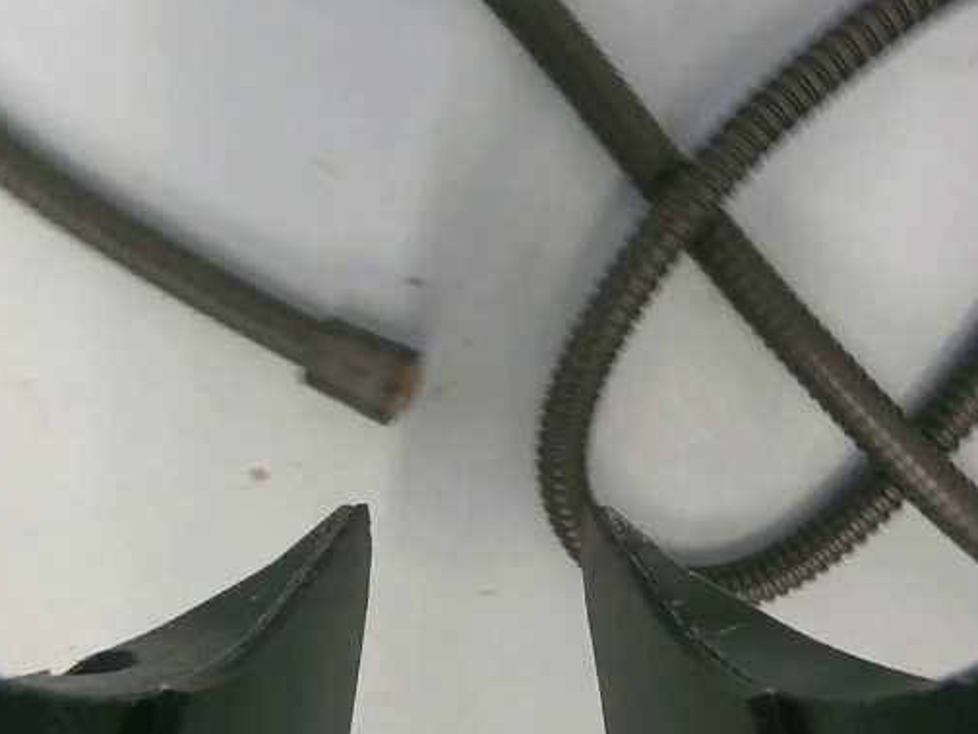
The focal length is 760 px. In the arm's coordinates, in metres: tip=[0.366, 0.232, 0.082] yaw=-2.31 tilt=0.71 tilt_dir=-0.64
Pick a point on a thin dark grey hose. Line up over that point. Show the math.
Thin dark grey hose: at (146, 262)
Spot straight below the gripper: (498, 451)
Offset right in the picture: about -0.092 m
Offset up in the picture: about 0.053 m
Picture right, in the arm's axes = (cos(yaw), sin(yaw)) = (cos(-2.31), sin(-2.31)) = (-0.674, -0.739)
Picture up, in the arm's axes = (-sin(yaw), cos(yaw)) = (0.739, -0.674)
Move = offset right * picture right + offset up * picture up = -0.092 * (-0.674, -0.739) + 0.053 * (0.739, -0.674) = (0.101, 0.032) m
Goal = tip + move = (0.366, 0.232) + (0.101, 0.032) = (0.467, 0.264) m
Length of the move = sqrt(0.101^2 + 0.032^2) = 0.106 m
Lined up before moving (within 0.02 m)? 0.106 >= 0.02, so no
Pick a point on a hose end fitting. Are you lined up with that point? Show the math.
Hose end fitting: at (361, 370)
Spot straight below the gripper: (498, 451)
Offset right in the picture: about -0.034 m
Offset up in the picture: about 0.025 m
Picture right, in the arm's axes = (cos(yaw), sin(yaw)) = (cos(-2.31), sin(-2.31)) = (-0.674, -0.739)
Picture up, in the arm's axes = (-sin(yaw), cos(yaw)) = (0.739, -0.674)
Move = offset right * picture right + offset up * picture up = -0.034 * (-0.674, -0.739) + 0.025 * (0.739, -0.674) = (0.041, 0.008) m
Goal = tip + move = (0.366, 0.232) + (0.041, 0.008) = (0.407, 0.240) m
Length of the move = sqrt(0.041^2 + 0.008^2) = 0.042 m
Lined up (within 0.02 m)? 0.042 >= 0.02, so no
